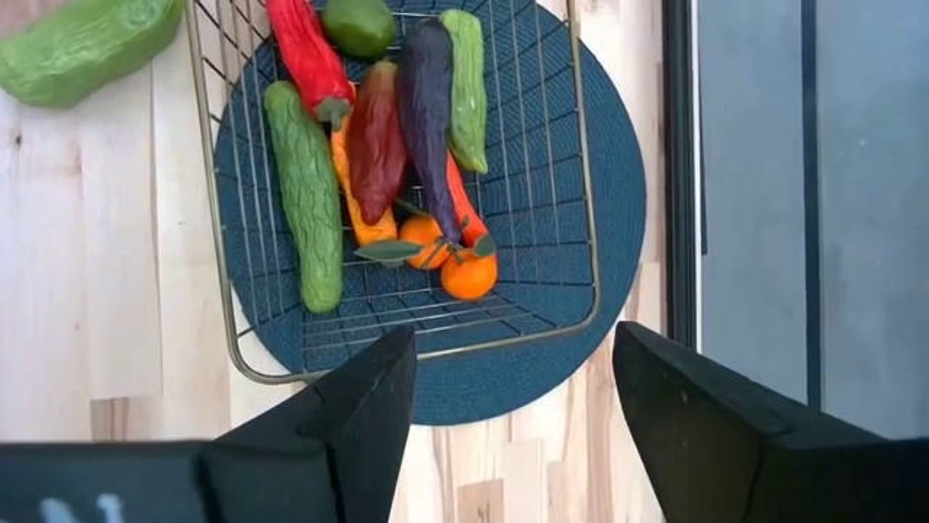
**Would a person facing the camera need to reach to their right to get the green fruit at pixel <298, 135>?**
Yes

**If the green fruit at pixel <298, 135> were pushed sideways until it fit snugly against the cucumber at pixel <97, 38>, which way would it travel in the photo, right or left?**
Left

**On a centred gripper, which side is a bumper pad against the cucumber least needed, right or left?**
Right

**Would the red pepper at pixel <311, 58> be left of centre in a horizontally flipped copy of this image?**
No

